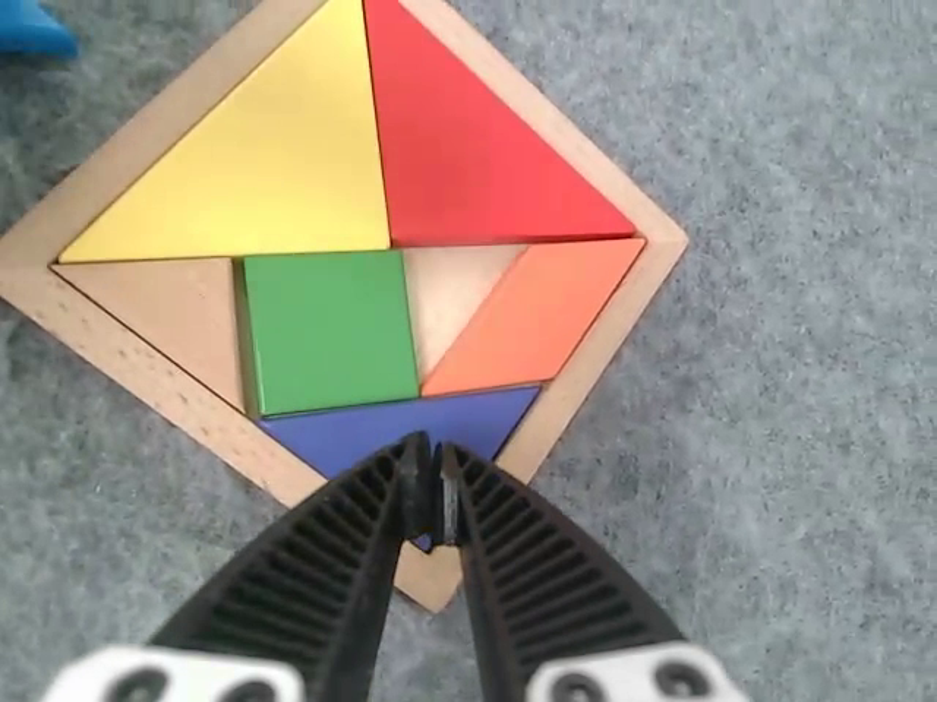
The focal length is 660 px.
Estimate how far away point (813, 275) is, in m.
0.212
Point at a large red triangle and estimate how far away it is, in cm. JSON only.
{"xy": [473, 176], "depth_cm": 16.8}
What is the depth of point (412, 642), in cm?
15.6
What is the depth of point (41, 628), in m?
0.133
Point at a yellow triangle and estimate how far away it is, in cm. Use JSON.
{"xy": [274, 174], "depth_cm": 15.2}
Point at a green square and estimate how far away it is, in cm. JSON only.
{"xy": [330, 313], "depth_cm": 15.1}
